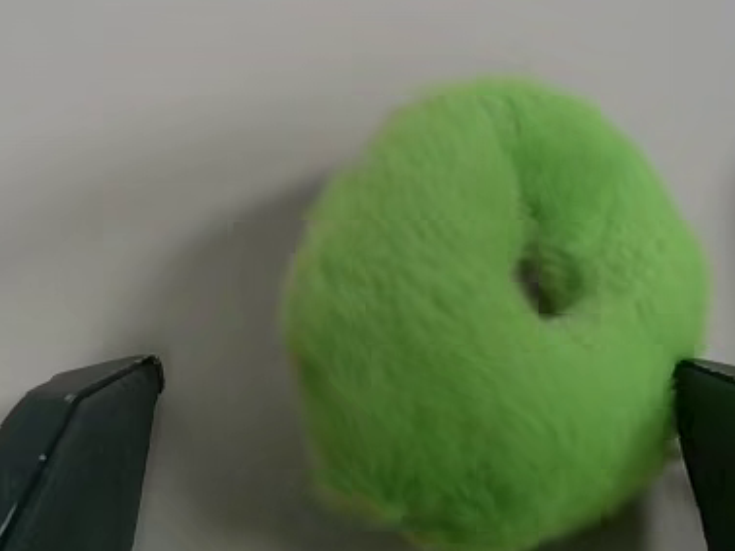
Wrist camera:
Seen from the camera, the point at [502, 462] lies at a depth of 79 mm.
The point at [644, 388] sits 89 mm from the camera.
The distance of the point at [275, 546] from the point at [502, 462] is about 33 mm.
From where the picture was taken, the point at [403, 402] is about 79 mm away.
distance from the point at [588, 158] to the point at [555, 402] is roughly 34 mm
